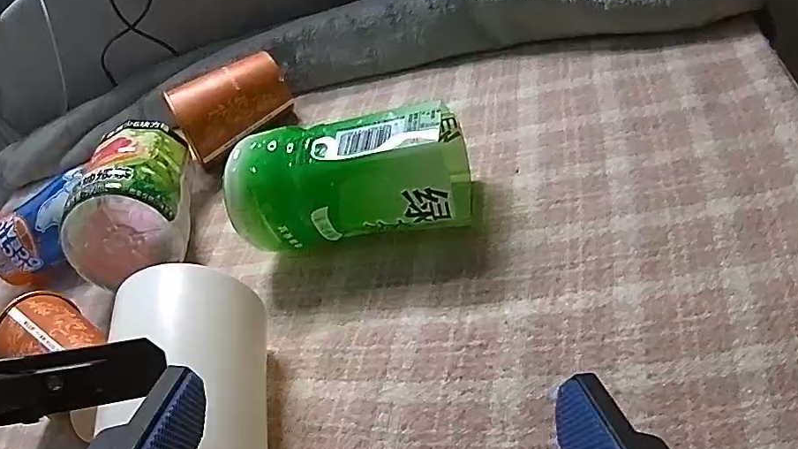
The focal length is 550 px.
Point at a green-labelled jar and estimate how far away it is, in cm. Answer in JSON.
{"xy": [301, 188], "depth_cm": 25.4}
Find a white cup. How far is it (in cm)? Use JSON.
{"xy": [203, 315], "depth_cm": 20.9}
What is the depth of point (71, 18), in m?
0.460
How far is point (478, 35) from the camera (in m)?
0.350
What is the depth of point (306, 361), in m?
0.248
